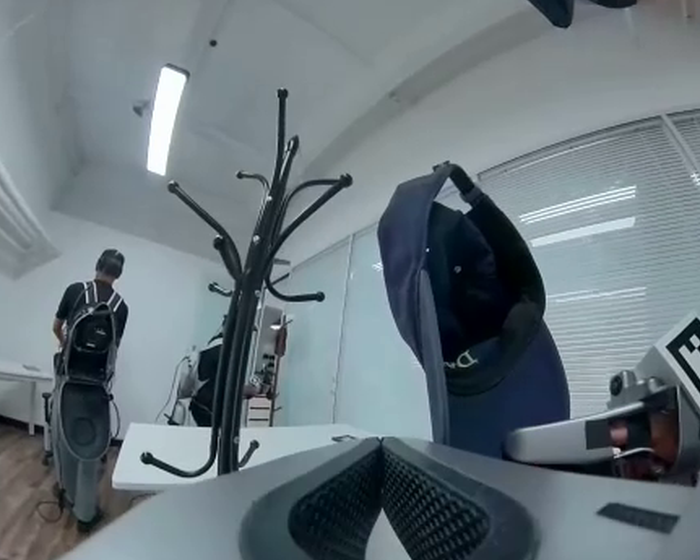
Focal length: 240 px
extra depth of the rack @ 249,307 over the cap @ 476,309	20 centimetres
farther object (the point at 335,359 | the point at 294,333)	the point at 294,333
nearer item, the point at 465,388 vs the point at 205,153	the point at 465,388
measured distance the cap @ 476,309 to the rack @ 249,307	35 centimetres
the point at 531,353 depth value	18 centimetres
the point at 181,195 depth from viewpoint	42 centimetres
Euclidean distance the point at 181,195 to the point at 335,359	163 centimetres
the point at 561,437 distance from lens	10 centimetres
